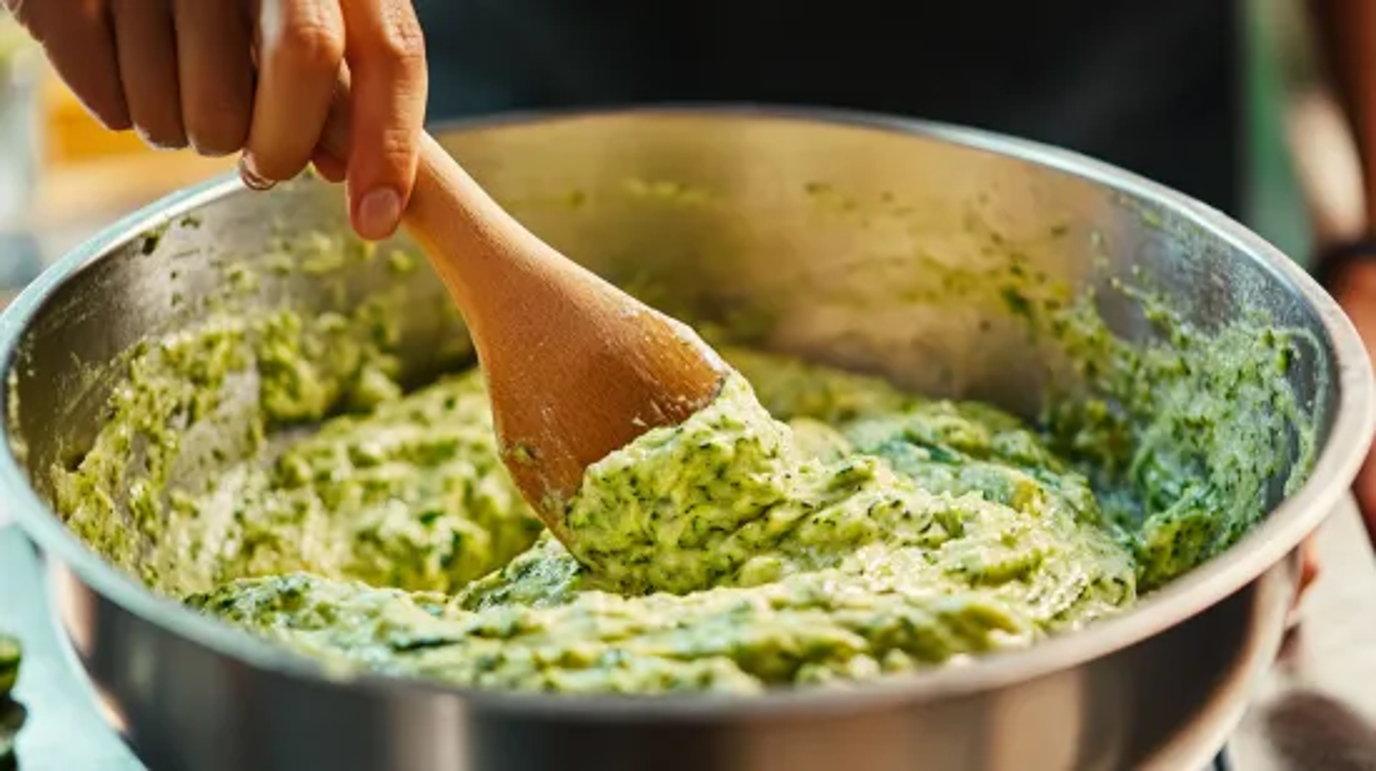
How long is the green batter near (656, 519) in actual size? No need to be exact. ~31 centimeters
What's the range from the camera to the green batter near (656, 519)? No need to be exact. ~62 centimeters
